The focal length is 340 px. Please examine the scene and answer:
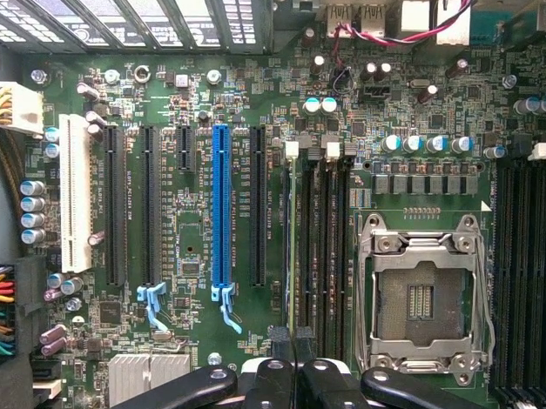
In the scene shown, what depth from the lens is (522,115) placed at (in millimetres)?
201

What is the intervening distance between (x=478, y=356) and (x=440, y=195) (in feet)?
0.324

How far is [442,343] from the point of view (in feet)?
0.654

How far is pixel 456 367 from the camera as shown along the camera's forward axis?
0.199 metres

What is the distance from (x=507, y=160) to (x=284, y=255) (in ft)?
0.458

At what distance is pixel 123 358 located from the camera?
19.7 cm

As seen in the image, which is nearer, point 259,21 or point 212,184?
point 259,21

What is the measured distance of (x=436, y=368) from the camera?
0.653 ft

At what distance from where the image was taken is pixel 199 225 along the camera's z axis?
0.201m

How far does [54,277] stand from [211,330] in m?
0.095

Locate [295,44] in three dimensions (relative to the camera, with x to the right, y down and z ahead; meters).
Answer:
(0.013, -0.092, 0.199)

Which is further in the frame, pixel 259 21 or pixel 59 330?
pixel 59 330

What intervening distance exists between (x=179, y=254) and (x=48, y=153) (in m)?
0.093

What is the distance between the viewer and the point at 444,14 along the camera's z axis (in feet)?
0.556

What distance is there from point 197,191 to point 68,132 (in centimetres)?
7.5

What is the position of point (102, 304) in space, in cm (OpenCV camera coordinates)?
(-10.1, 5.9, 20.1)

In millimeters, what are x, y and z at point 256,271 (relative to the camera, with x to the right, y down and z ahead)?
(-9, 38, 196)

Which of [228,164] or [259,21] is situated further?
[228,164]

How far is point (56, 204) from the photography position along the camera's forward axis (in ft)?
0.655

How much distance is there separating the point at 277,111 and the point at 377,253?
100 mm

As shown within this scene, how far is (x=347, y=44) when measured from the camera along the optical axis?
0.194 metres
